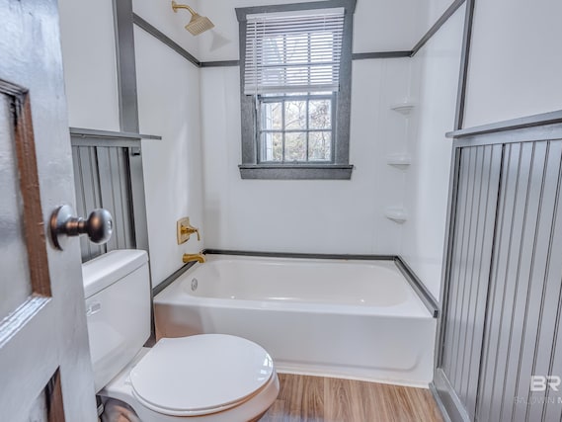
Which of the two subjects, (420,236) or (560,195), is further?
(420,236)

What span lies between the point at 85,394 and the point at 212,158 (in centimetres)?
198

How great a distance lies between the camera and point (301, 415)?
1472mm

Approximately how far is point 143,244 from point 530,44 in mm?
1718

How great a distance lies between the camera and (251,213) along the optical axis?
2.39m

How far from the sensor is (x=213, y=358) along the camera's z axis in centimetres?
121

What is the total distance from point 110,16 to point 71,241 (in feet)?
4.20

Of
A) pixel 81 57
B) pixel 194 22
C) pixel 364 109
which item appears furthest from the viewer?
pixel 364 109

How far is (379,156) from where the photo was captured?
2.19m

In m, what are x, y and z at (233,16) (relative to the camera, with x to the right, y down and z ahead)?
(-0.33, -1.35, 2.18)

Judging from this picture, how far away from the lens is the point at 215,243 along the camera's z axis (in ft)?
8.11

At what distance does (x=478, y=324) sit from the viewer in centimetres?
117

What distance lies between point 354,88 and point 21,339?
7.13 feet

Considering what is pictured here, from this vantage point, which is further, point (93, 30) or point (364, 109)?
point (364, 109)

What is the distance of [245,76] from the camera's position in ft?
7.24

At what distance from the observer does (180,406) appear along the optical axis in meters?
1.00

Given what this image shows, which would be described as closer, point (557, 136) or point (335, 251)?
point (557, 136)

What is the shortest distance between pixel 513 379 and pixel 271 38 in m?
2.22

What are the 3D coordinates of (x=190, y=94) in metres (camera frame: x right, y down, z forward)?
(-0.62, -0.79, 2.14)

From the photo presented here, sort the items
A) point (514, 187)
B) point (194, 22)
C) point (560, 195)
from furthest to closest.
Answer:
point (194, 22) → point (514, 187) → point (560, 195)

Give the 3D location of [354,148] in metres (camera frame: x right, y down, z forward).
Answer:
(0.52, -0.44, 2.20)

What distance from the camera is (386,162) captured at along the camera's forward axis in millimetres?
2177

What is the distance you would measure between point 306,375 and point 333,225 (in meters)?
1.02
